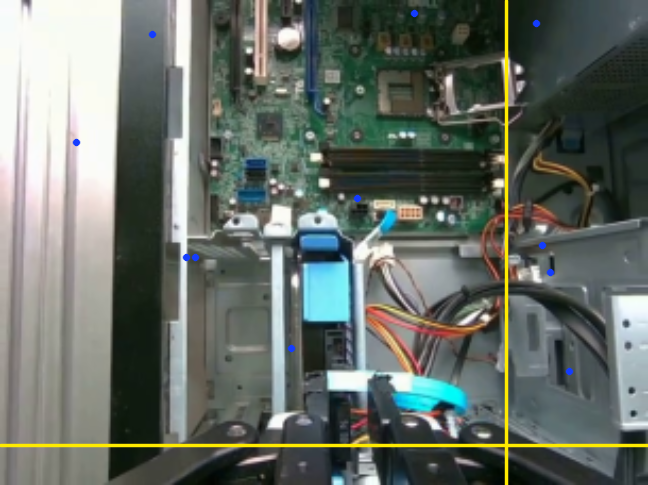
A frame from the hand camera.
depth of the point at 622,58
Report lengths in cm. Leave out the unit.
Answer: 24.8
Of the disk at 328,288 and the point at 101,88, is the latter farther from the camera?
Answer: Yep
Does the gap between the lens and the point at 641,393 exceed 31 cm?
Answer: Nope
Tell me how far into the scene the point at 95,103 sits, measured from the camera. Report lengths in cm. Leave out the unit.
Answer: 34.2
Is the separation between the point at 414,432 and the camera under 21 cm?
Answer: Yep
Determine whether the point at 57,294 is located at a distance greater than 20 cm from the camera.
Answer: Yep
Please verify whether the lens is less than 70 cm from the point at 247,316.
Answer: Yep
